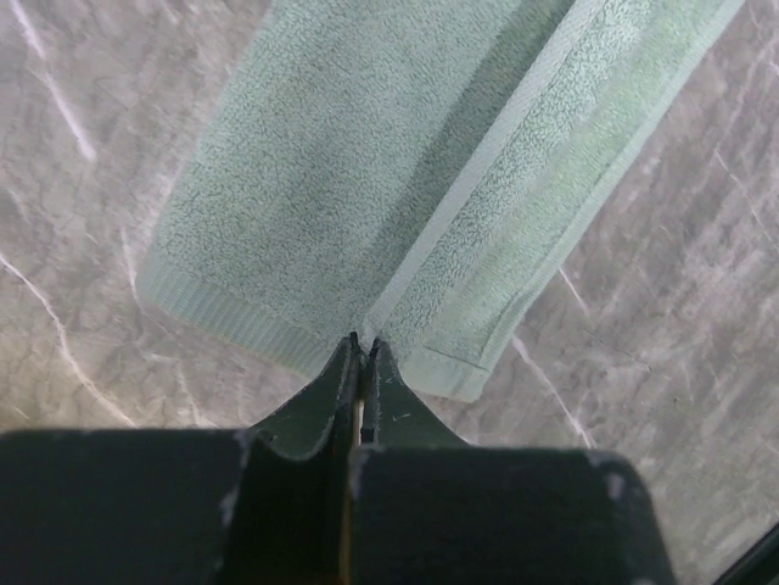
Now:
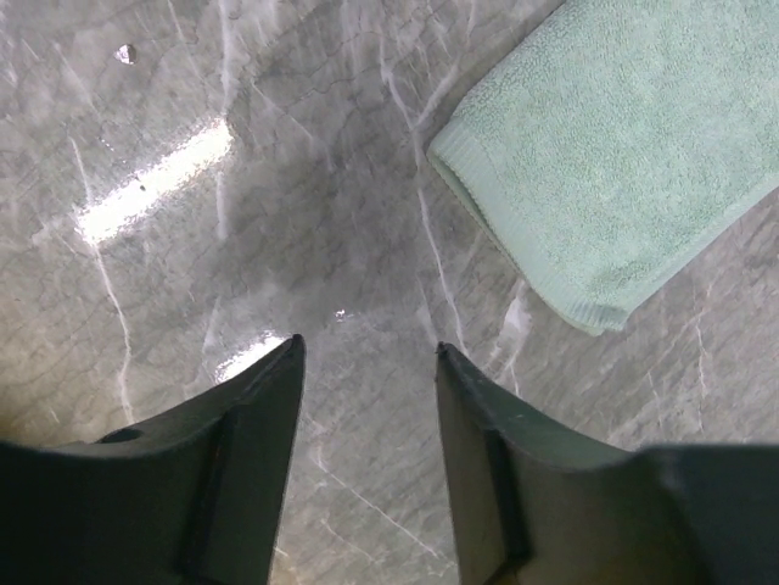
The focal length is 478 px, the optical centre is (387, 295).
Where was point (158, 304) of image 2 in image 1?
[62, 258]
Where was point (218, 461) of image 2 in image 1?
on the gripper
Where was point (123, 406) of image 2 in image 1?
[84, 383]
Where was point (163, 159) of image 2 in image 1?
out of view
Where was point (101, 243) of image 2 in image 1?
out of view
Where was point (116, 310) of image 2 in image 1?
[21, 280]
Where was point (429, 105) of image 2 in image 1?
out of view
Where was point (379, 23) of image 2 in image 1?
out of view
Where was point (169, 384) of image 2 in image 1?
[119, 345]
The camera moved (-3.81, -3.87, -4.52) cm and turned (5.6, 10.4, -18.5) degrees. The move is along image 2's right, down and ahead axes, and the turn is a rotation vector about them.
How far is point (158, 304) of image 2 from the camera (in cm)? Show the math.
Same point in image 1: (62, 258)
Lens distortion: small
Corrected for the turn = (62, 258) rotated by (-5.6, -10.4, 18.5) degrees = (-50, 172)
Disparity in x = -50 - 158 = -208 px
Pixels from centre = -50 - 387 = -437 px
Depth = (focal length × move right - pixels from centre × move ahead) / disparity = (478 × (-3.81) - (-437) × (-4.52)) / (-208) = (-1821.18 - 1975.24) / (-208) = -3796.42 / (-208) = 18.3 cm
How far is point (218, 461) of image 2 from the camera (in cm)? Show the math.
Same point in image 1: it moves with the camera, so can't triangulate
Depth by eye ≈ 7.7 cm
